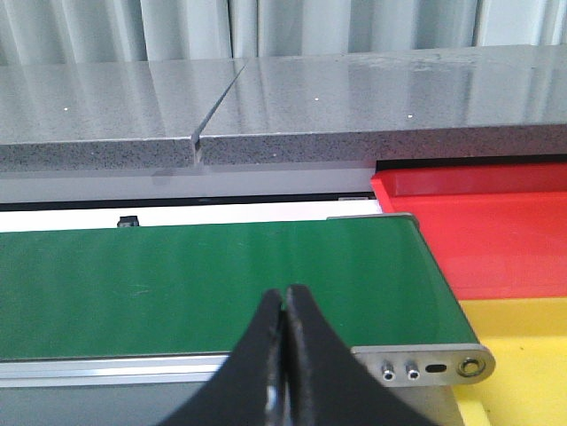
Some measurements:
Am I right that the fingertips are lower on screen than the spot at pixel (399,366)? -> No.
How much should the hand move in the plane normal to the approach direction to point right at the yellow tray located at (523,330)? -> You'd move 18.1 cm to the right and 13.9 cm down.
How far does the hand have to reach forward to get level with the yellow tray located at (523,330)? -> Around 18.5 cm to go.
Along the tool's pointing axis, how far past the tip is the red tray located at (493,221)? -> 36.2 cm or so.
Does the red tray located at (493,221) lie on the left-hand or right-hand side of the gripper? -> Easy: right.
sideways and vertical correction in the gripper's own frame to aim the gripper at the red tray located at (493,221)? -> The sideways and vertical offset from the gripper's axis to the red tray located at (493,221) is 23.4 cm to the right and 12.3 cm down.
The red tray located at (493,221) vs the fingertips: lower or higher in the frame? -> The red tray located at (493,221) is higher in the frame.
